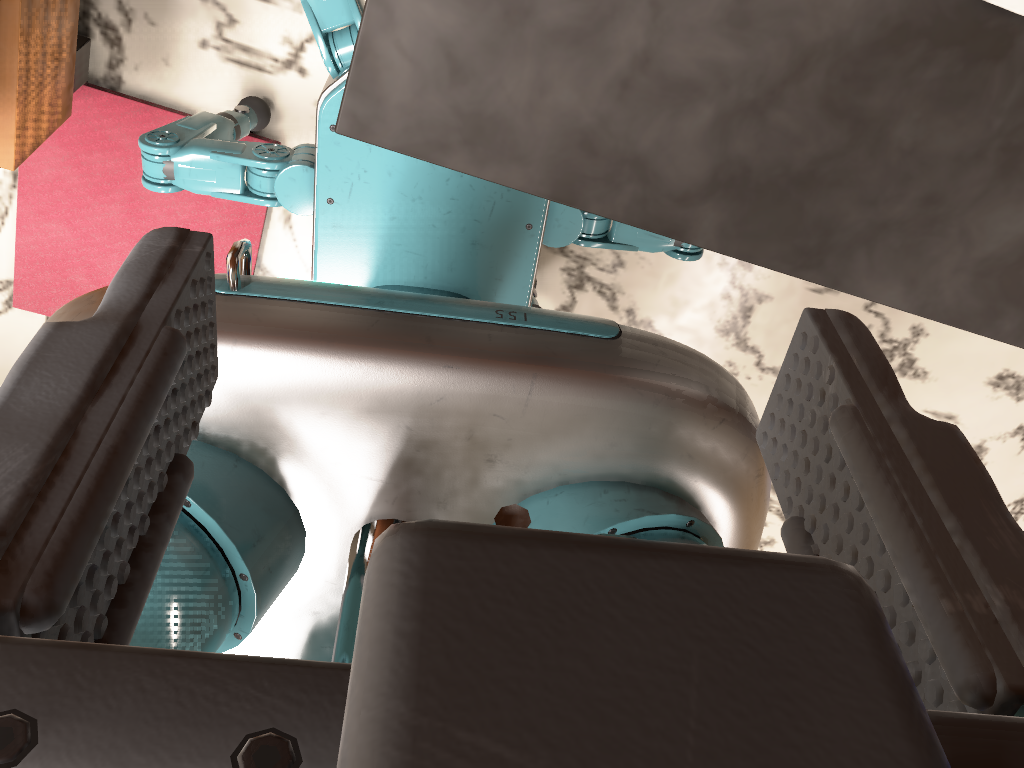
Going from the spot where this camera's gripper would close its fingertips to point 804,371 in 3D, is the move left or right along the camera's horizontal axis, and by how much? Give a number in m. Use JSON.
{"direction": "right", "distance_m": 0.048}

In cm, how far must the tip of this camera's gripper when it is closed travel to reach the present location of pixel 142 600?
7.0

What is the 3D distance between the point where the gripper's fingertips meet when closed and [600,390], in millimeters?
392

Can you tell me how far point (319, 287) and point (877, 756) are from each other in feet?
1.774

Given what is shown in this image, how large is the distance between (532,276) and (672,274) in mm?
383

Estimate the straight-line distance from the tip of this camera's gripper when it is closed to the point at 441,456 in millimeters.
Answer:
407

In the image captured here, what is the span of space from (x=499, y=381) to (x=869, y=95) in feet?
0.913

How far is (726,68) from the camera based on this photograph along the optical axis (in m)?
0.547

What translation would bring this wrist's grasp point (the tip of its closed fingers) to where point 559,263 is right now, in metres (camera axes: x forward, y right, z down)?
(1.320, 0.076, -0.183)

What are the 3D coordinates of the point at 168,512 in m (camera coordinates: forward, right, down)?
(0.128, -0.047, 0.017)

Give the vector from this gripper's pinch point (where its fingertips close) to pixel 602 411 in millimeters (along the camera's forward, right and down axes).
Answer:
(391, 54, 23)

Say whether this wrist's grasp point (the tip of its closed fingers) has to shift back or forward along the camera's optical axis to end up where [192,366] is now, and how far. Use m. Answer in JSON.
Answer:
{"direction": "back", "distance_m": 0.020}

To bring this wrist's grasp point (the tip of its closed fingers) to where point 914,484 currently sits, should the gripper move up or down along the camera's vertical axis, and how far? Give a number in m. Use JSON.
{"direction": "down", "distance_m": 0.020}

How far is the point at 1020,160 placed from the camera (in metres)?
0.584

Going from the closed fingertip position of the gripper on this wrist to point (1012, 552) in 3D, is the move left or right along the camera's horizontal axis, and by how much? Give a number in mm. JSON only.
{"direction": "right", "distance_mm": 60}

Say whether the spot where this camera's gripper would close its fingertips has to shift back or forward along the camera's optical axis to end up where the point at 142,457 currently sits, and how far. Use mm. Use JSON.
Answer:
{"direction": "back", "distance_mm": 38}

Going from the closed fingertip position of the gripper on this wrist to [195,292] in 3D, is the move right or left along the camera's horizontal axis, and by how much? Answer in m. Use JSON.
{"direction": "left", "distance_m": 0.045}

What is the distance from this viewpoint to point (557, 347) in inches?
21.82

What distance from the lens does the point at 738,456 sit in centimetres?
57.5

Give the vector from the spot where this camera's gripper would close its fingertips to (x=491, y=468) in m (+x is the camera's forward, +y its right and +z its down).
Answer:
(0.407, -0.011, 0.058)
